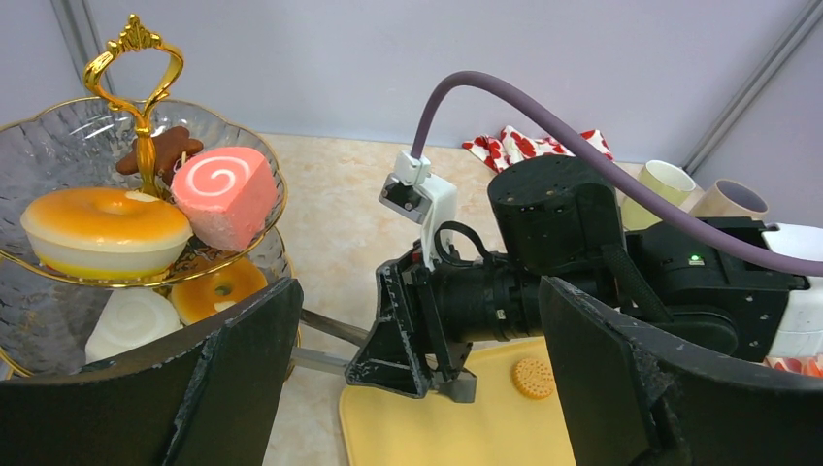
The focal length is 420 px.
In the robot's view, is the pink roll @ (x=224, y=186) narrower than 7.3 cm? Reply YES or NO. YES.
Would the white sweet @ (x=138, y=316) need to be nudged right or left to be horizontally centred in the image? Right.
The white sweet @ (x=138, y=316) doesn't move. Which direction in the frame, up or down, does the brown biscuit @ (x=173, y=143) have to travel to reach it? Down.
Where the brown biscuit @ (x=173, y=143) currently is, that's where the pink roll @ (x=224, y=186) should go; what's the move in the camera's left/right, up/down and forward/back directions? Left: 4.9 cm, up: 3.2 cm and forward: 3.2 cm.
